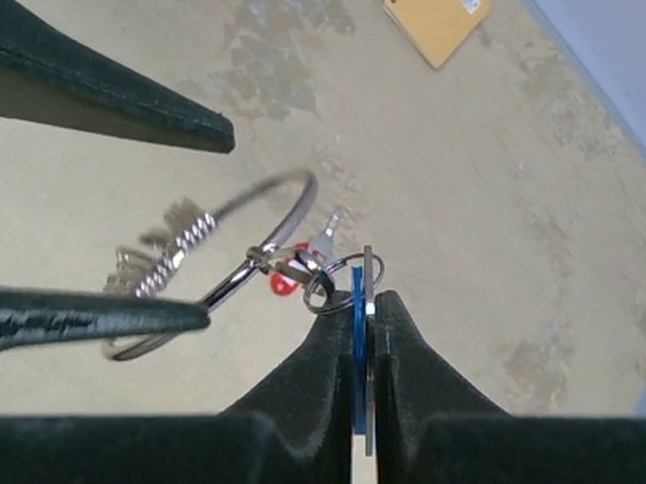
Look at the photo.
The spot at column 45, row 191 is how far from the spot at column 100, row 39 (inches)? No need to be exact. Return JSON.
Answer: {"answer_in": 5}
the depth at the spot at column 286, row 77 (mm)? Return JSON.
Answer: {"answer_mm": 526}
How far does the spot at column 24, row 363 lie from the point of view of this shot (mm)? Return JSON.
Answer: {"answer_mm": 431}
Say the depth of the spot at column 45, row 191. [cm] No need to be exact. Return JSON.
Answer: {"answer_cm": 44}
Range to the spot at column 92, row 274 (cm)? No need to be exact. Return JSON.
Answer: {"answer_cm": 45}
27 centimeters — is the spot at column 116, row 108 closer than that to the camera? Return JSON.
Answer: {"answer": true}
